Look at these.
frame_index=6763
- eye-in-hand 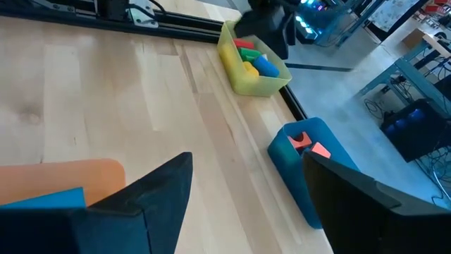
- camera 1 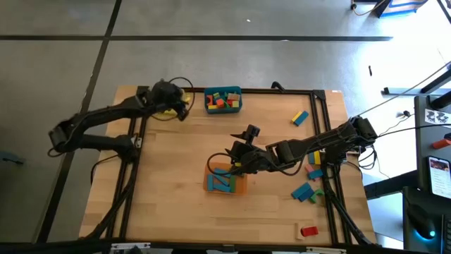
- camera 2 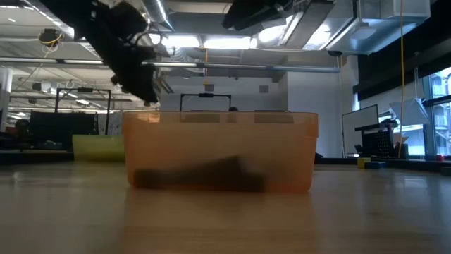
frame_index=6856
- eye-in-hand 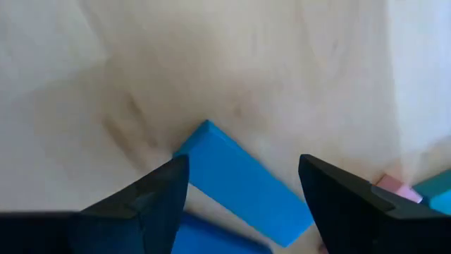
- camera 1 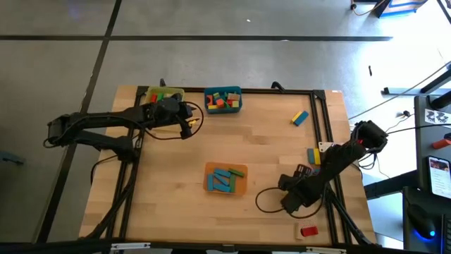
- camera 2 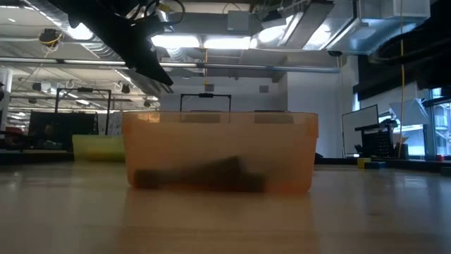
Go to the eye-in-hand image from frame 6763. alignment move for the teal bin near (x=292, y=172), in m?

0.109 meters right and 0.161 meters down to line up with the teal bin near (x=292, y=172).

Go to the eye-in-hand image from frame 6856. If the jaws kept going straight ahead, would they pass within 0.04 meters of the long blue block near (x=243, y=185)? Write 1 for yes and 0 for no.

1

